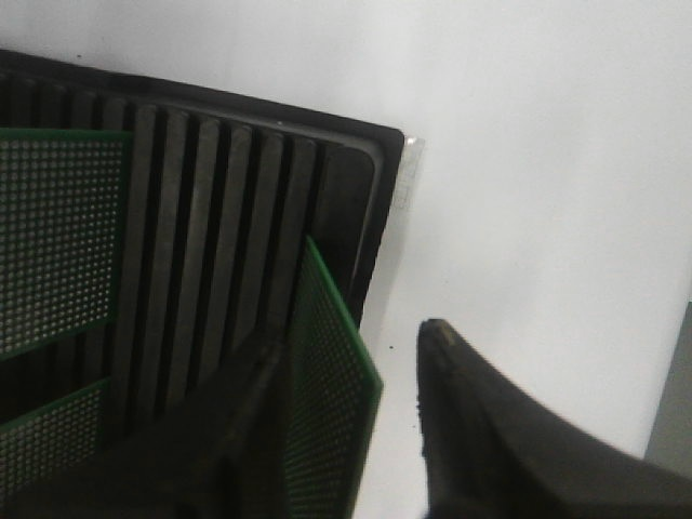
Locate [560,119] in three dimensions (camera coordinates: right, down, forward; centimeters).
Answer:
(7.0, -3.8, 17.5)

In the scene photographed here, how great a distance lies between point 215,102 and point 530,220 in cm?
11.4

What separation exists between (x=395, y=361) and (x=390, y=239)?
4.5cm

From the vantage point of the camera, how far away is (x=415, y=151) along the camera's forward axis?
180 mm

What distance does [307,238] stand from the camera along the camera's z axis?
157 mm

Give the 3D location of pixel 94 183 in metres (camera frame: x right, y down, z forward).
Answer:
(-0.070, -0.015, 0.149)

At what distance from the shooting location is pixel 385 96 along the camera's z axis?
0.180m

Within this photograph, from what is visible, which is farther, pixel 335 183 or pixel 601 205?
pixel 601 205

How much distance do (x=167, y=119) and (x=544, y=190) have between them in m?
0.122

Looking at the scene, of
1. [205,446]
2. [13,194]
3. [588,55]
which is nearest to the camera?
[205,446]

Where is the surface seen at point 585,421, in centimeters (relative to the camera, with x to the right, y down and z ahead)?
(8.4, 6.5, 18.8)

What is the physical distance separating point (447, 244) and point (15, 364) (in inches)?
5.86

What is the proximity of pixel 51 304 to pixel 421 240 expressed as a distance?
4.53 inches

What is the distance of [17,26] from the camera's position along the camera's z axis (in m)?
0.188

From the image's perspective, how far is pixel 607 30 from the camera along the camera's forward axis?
0.171 metres

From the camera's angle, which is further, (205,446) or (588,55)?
(588,55)

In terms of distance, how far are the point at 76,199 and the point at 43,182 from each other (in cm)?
1.2

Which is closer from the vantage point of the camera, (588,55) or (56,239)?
(56,239)

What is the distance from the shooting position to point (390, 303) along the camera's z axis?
18.9 centimetres

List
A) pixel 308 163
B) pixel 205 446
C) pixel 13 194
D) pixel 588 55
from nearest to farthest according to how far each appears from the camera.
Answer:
pixel 205 446
pixel 13 194
pixel 308 163
pixel 588 55

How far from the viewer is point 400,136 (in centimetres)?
17.8

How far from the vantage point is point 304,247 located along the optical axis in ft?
0.520

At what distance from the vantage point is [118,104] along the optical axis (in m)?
0.155
